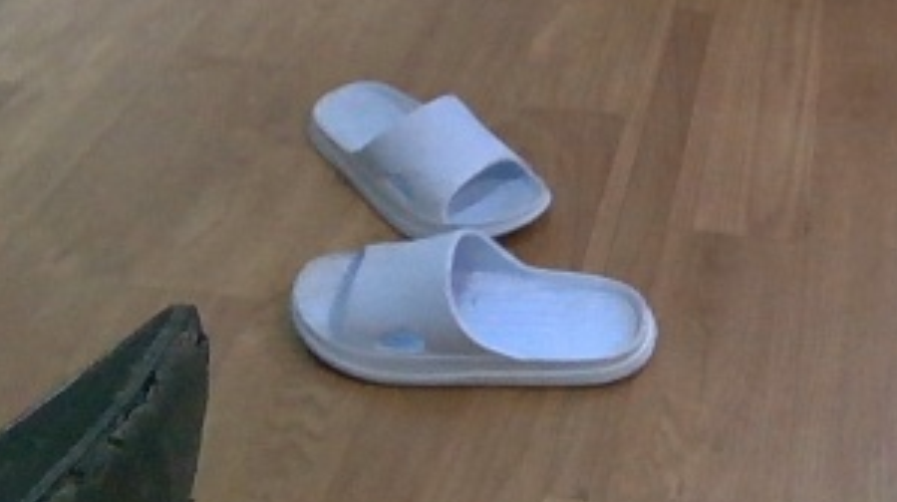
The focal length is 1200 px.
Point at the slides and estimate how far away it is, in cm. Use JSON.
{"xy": [429, 156], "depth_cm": 87.9}
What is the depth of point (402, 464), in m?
0.71
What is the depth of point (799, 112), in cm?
100.5
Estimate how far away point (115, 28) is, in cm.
114.3
